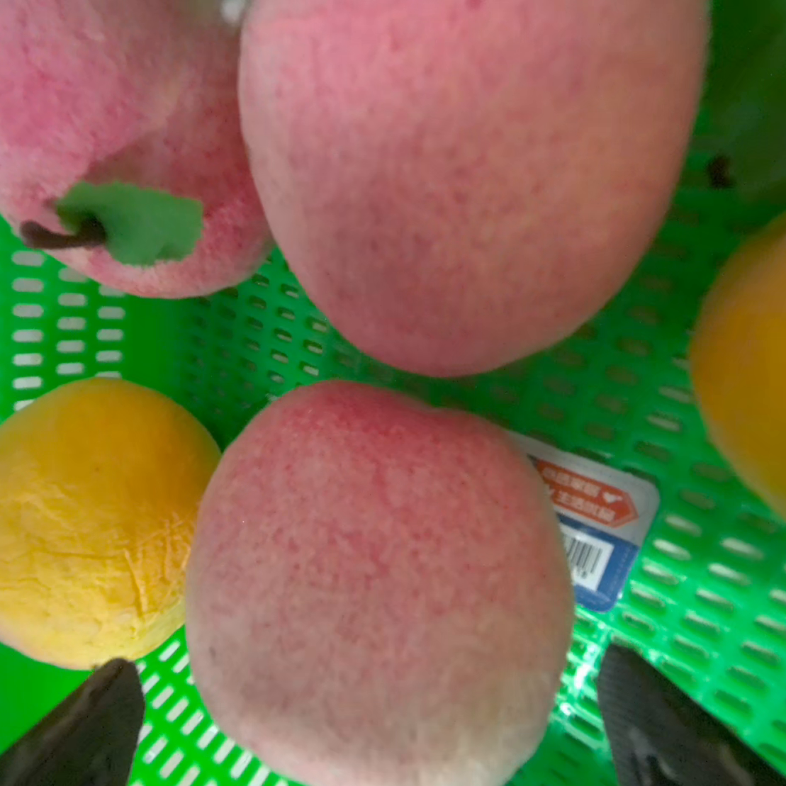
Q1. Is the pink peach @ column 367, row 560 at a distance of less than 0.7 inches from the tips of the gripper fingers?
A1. No

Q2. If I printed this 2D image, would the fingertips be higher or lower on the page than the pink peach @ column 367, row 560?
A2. Lower

